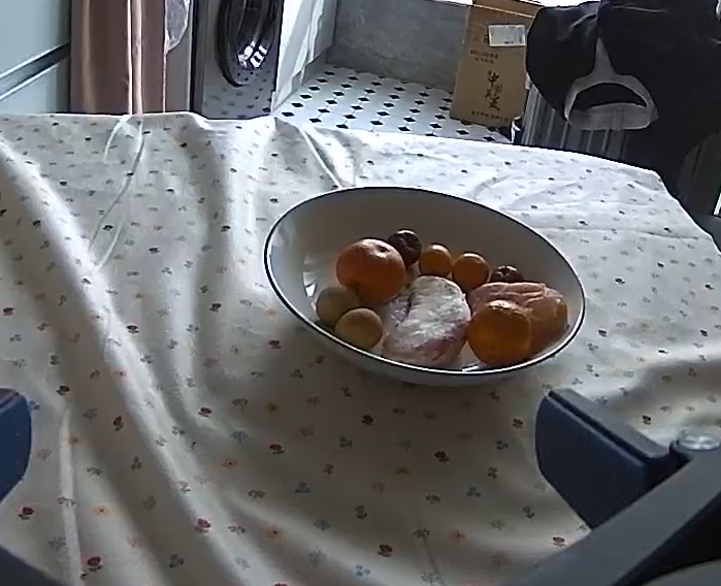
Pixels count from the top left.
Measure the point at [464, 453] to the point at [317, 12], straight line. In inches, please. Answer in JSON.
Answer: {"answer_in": 103}
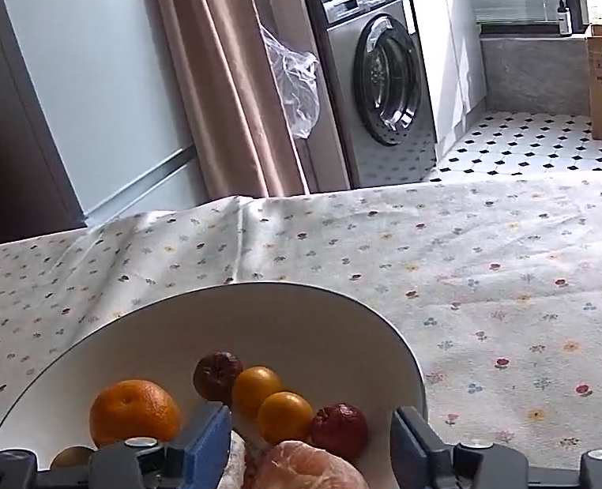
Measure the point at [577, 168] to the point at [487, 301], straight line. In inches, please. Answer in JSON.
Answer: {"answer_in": 77}
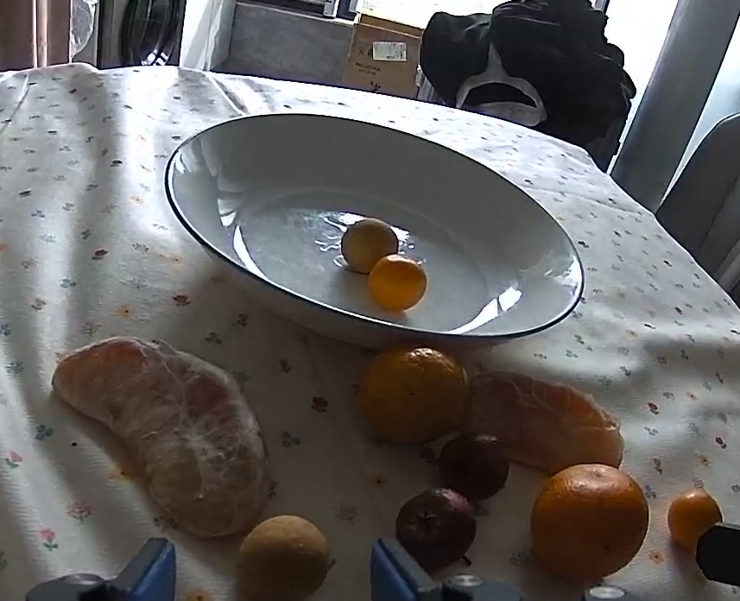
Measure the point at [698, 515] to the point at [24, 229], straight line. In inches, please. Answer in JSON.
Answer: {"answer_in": 13}
